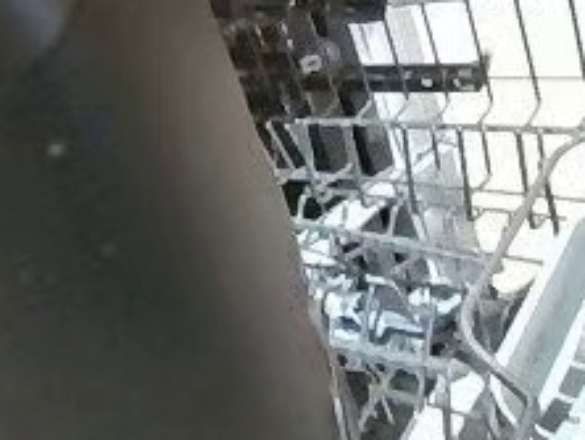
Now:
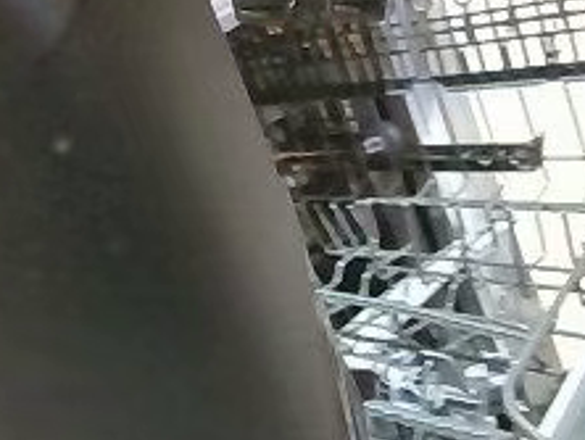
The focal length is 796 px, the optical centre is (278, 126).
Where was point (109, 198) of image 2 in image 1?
on the gripper
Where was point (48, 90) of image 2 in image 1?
on the gripper
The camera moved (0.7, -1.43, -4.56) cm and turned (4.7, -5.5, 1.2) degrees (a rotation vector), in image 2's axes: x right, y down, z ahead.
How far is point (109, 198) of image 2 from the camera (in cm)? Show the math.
Same point in image 1: it moves with the camera, so can't triangulate
Depth by eye ≈ 5.8 cm
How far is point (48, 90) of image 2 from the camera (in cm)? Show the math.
Same point in image 1: it moves with the camera, so can't triangulate
Depth by eye ≈ 5.2 cm
